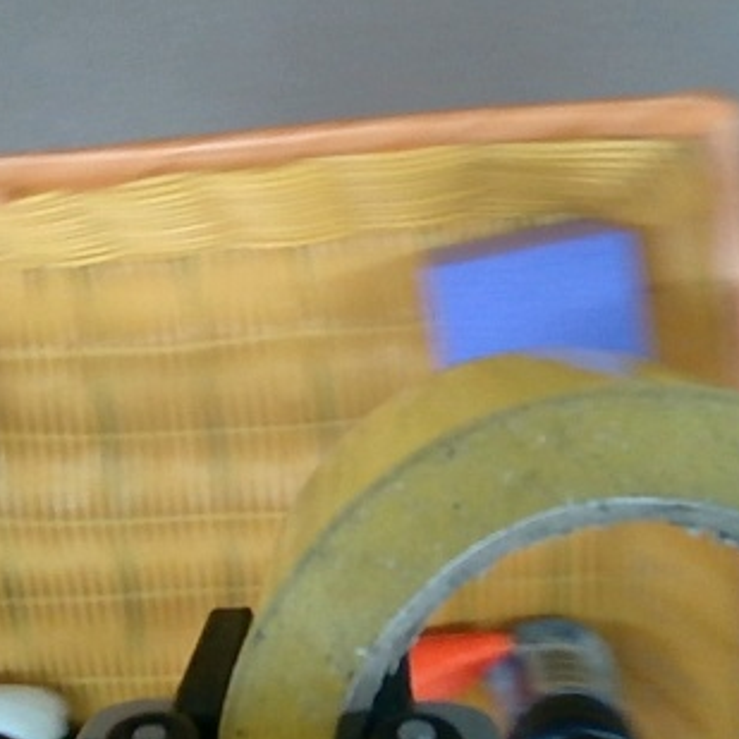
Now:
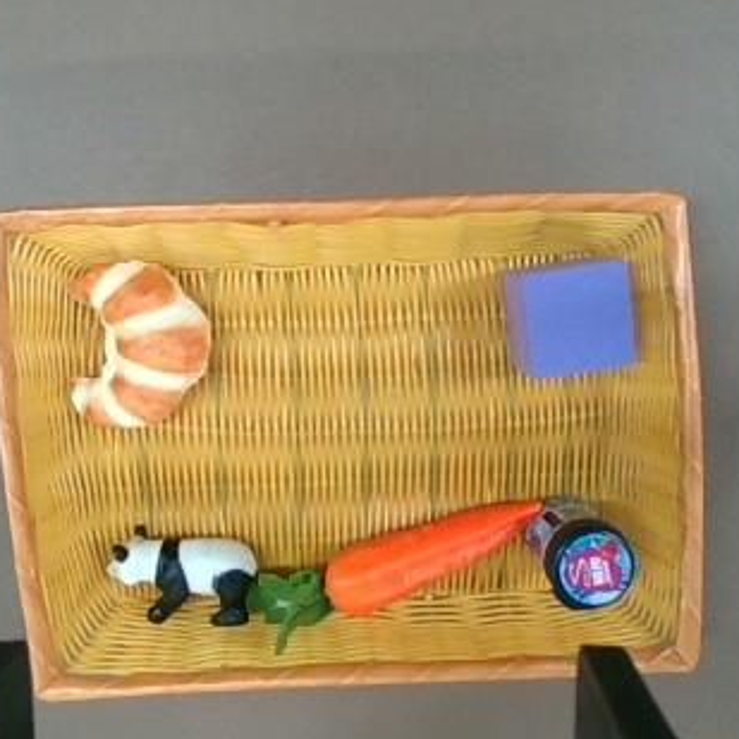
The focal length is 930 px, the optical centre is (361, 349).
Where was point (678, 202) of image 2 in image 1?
[729, 113]
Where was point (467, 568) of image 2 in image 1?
hidden
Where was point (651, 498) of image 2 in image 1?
[695, 635]
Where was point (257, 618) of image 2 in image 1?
out of view
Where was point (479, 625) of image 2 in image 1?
out of view
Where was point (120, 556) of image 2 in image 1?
out of view
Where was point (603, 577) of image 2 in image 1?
out of view
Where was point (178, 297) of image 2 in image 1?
out of view
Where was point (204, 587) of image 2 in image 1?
out of view
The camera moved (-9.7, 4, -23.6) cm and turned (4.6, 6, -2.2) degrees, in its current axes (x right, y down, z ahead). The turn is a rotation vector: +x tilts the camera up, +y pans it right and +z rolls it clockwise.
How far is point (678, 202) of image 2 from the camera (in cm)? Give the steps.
Same point in image 1: (729, 113)
Lens distortion: small
With the camera's turn undone = (729, 113) rotated by (-4.6, -6, 2.2) degrees = (622, 209)
Parallax in x = 622 - 678 = -56 px
Pixels from centre = 622 - 361 = 261 px
Depth = (focal length * move right - pixels from centre * move ahead) / parallax = (930 * (-9.7) - 261 * (-23.6)) / (-56) = (-9021 - (-6159.6)) / (-56) = -2861.4 / (-56) = 51.1 cm
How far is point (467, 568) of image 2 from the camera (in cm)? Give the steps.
Same point in image 1: hidden, so can't triangulate
Depth by eye: about 59.2 cm
